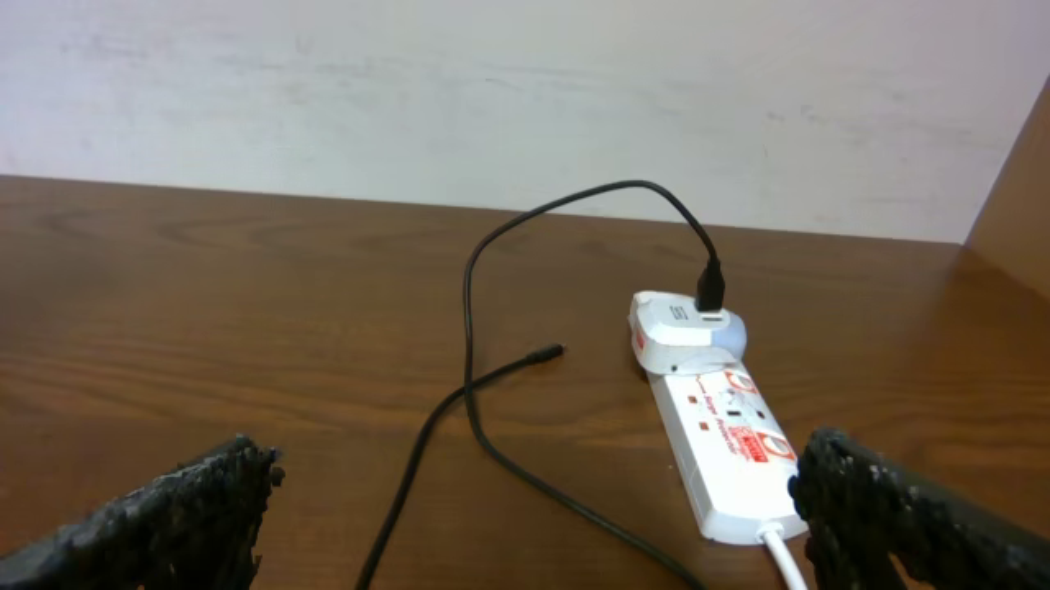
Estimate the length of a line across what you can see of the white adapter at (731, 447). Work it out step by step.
Physical span: about 16.4 cm
Edges: (675, 295), (766, 543)
Apparent span = sqrt((766 - 675)^2 + (543 - 295)^2) = 264 px
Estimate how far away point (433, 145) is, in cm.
58.2
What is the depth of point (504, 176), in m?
0.599
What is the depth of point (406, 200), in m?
0.615
